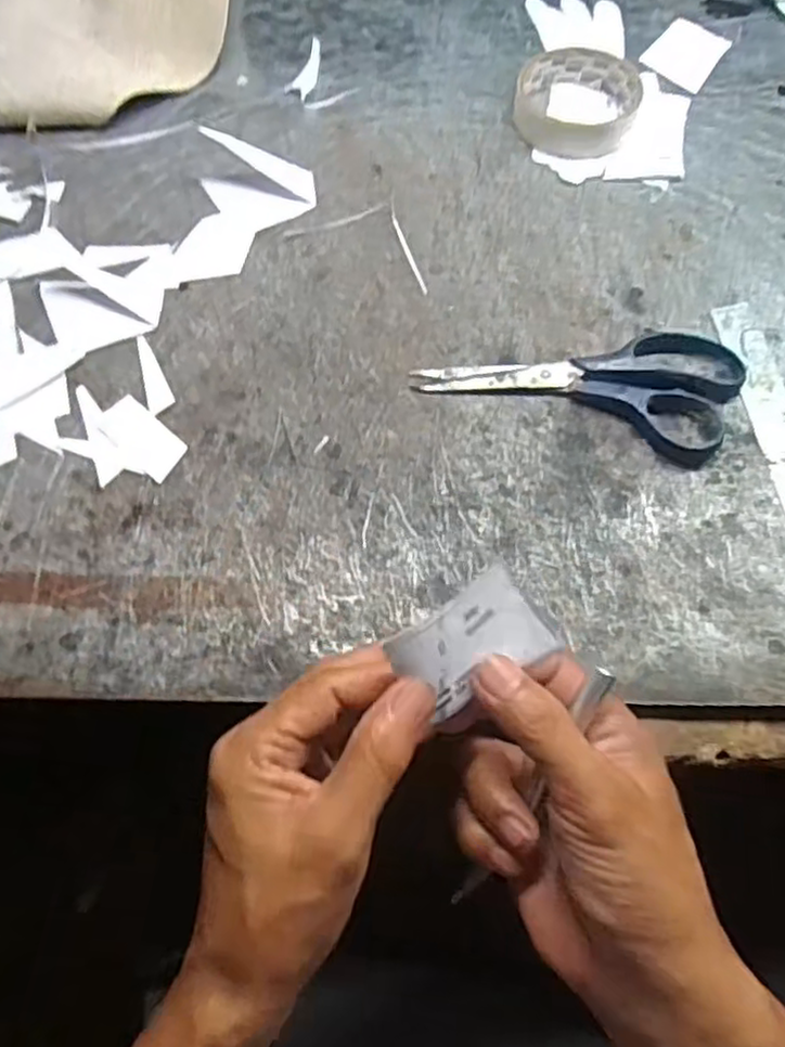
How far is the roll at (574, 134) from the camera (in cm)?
51.2
